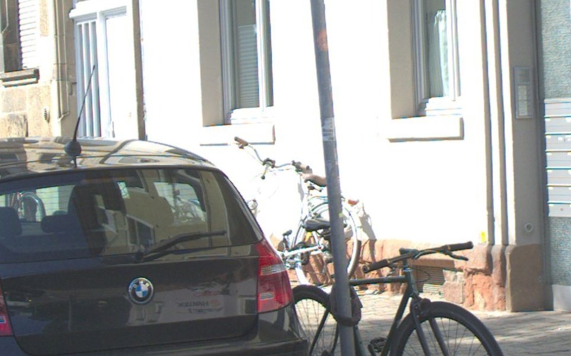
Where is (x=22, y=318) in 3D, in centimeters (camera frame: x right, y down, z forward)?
(-95, 51, 739)

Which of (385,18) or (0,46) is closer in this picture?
(385,18)

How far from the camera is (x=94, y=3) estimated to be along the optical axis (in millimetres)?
20641

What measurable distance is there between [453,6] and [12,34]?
29.6 ft

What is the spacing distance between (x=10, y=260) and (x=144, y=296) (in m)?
0.53

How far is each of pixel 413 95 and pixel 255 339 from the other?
7.03m

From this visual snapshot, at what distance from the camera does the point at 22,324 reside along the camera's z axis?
7321mm

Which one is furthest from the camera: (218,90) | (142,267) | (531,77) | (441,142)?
(218,90)

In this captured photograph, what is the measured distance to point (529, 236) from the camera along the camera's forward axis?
43.7 feet

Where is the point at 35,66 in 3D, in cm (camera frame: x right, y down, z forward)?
(-274, -121, 2230)

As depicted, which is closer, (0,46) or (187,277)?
(187,277)

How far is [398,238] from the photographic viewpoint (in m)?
14.7

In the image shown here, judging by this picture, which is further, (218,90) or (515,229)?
(218,90)

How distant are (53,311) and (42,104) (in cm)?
1458

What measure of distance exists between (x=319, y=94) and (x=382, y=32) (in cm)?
120

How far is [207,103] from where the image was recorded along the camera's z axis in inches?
693

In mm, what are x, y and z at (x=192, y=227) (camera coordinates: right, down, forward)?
(-358, 190, 7869)

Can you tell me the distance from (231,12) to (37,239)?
31.5 feet

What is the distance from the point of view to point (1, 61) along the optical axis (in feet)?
77.6

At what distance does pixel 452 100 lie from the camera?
14597 mm

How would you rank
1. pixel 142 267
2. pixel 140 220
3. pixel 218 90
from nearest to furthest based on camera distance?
pixel 142 267, pixel 140 220, pixel 218 90

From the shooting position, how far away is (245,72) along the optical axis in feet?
57.3

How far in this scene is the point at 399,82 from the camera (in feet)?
48.0
